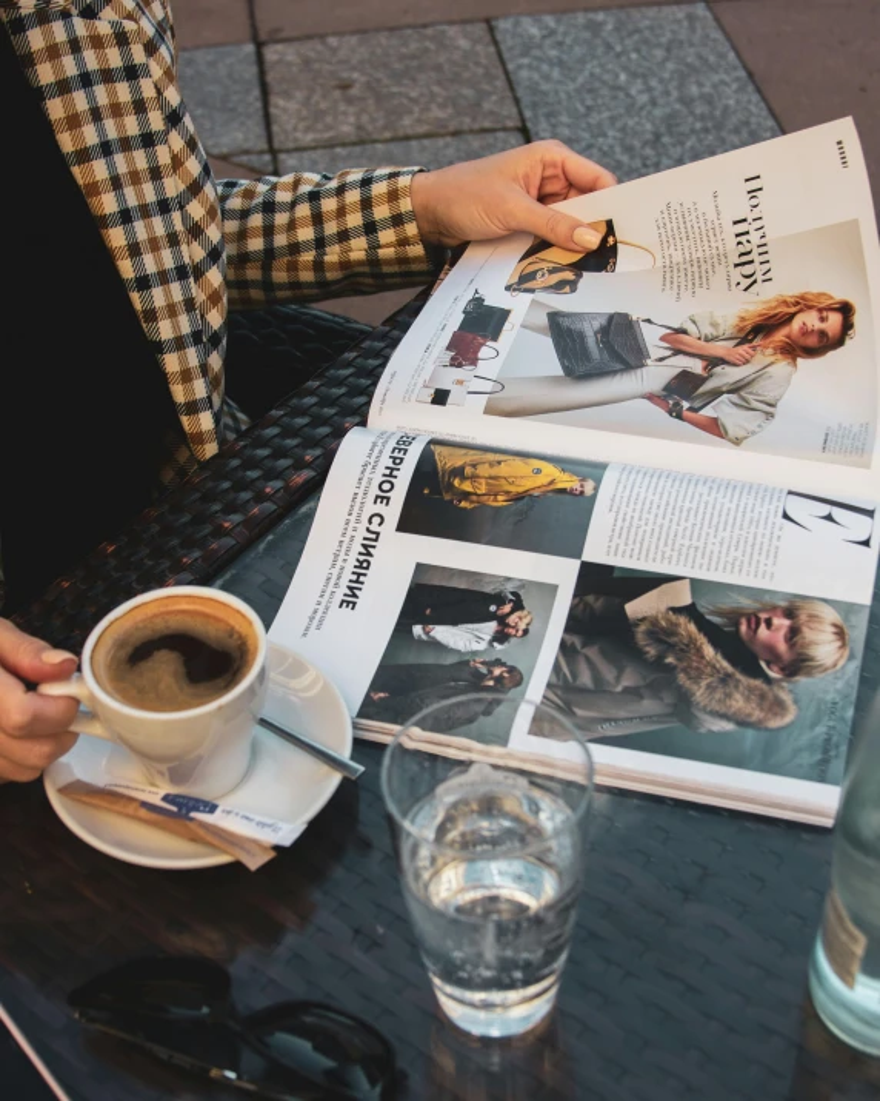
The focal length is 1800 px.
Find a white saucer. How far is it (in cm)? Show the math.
Location: (256, 793)
Opposite edges: (74, 830), (348, 719)
Size in the image = √((348 − 74)² + (830 − 719)²) = 296 px
Physical size ≈ 13.0 cm
Depth = focal length × physical size / size in the image = 1800 × 13.0 / 296 = 79.1 cm
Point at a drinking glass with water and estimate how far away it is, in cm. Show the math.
Location: (490, 860)
Opposite edges: (465, 696), (502, 1035)
Size in the image = √((502 − 465)² + (1035 − 696)²) = 341 px
Physical size ≈ 13.5 cm
Depth = focal length × physical size / size in the image = 1800 × 13.5 / 341 = 71.3 cm
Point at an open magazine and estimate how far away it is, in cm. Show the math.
Location: (628, 490)
Opposite edges: (468, 755), (850, 120)
Size in the image = √((850 − 468)² + (755 − 120)²) = 741 px
Physical size ≈ 37.1 cm
Depth = focal length × physical size / size in the image = 1800 × 37.1 / 741 = 90.1 cm
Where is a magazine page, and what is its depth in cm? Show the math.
Location: (594, 615)
Opposite edges: (308, 550), (857, 670)
Size in the image = √((857 − 308)² + (670 − 550)²) = 562 px
Physical size ≈ 26.6 cm
Depth = focal length × physical size / size in the image = 1800 × 26.6 / 562 = 85.2 cm
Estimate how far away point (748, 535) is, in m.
0.869
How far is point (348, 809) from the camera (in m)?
0.786
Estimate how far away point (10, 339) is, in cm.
103.6
